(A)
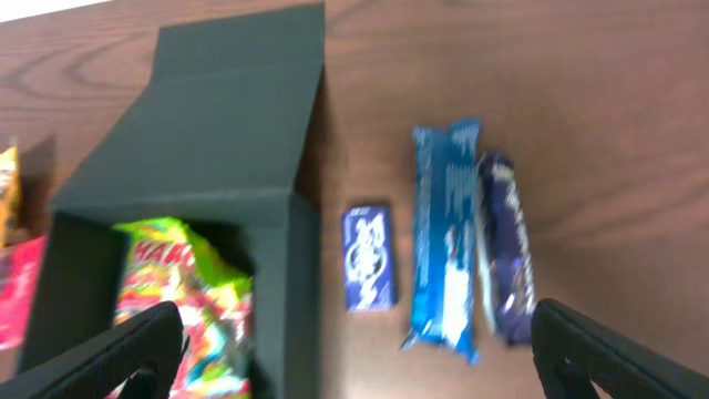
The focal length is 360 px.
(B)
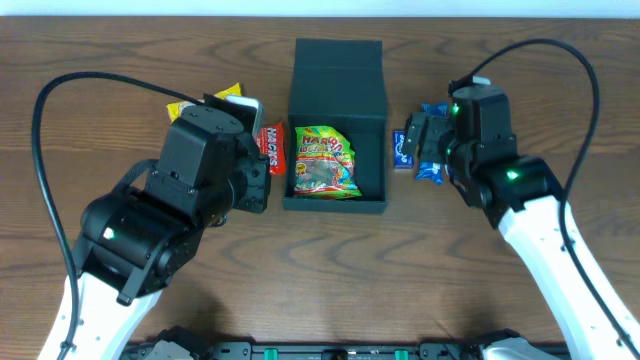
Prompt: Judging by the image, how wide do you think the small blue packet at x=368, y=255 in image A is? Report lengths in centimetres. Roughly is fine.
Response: 4

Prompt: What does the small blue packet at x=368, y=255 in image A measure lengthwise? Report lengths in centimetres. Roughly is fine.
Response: 8

